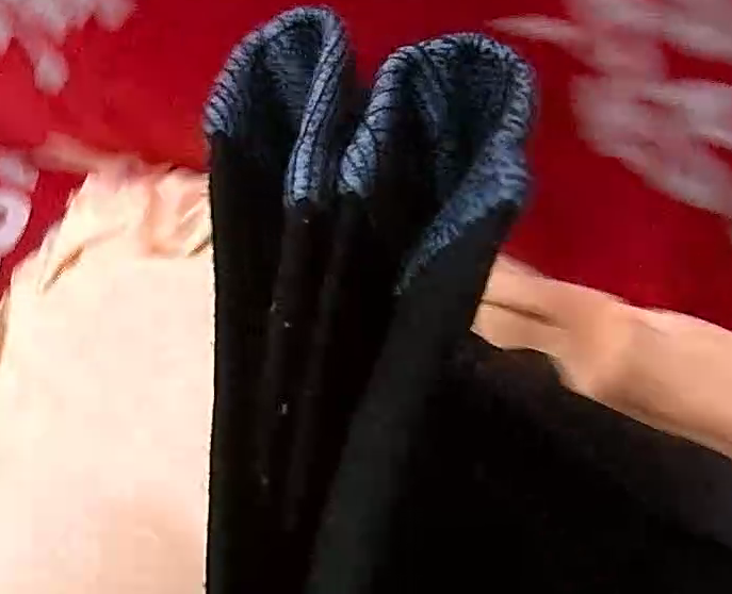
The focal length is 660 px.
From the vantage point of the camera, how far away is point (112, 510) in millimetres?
358

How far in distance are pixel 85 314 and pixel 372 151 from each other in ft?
1.286

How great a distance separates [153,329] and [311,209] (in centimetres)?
33.4

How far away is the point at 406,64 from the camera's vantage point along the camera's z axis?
0.079m

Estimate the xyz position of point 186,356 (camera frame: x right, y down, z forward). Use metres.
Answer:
(-0.102, 0.032, 0.364)

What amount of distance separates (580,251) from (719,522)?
0.403ft

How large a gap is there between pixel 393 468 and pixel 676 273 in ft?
0.644

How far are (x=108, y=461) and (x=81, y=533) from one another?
0.052 m

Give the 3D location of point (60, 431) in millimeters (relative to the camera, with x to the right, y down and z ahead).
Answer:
(-204, 84, 398)

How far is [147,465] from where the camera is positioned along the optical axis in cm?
35.4

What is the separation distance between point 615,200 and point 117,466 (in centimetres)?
31.0

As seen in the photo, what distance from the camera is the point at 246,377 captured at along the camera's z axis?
2.87 inches

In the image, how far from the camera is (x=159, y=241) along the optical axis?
399mm

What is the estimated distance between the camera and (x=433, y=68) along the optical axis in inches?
3.11

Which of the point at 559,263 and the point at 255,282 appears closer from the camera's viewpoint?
the point at 255,282

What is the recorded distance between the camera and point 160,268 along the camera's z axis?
0.393m

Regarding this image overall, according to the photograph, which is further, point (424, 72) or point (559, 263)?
point (559, 263)

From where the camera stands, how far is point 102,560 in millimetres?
350

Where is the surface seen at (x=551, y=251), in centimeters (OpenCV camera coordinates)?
(7.5, -2.0, 25.9)

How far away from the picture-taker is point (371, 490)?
0.067 meters
